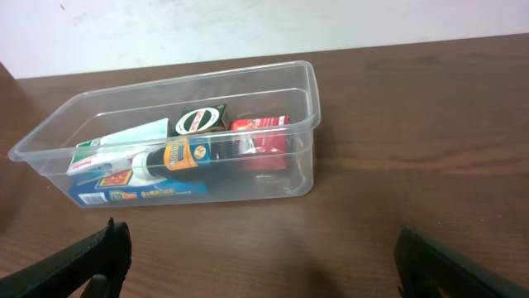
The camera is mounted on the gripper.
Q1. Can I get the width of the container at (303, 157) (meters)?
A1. about 0.16 m

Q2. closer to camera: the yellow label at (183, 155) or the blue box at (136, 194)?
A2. the yellow label

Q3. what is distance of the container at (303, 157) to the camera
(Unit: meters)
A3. about 0.24 m

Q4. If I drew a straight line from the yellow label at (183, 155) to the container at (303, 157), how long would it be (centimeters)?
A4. about 11 cm

